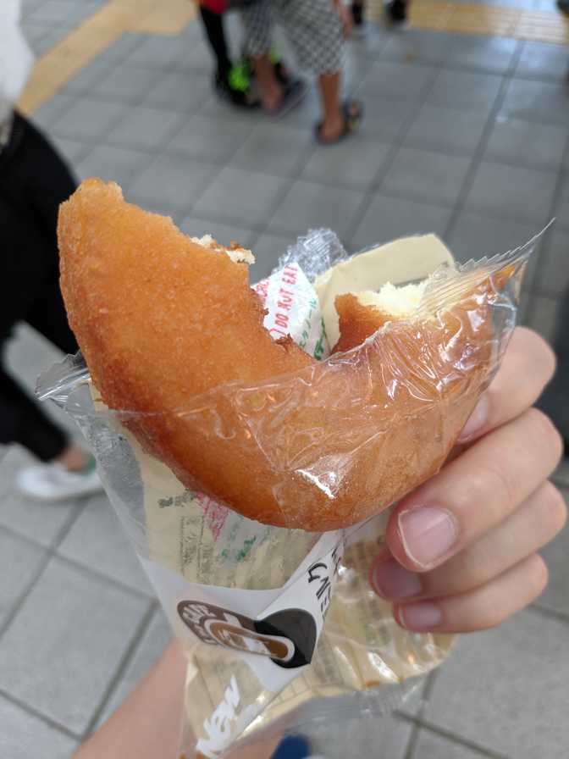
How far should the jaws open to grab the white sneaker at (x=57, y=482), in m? 0.091 metres.
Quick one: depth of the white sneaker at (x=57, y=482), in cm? 203.3 centimetres.
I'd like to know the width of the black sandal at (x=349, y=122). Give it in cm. 9.6 centimetres.
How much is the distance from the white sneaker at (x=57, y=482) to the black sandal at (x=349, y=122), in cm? 160.9 centimetres.
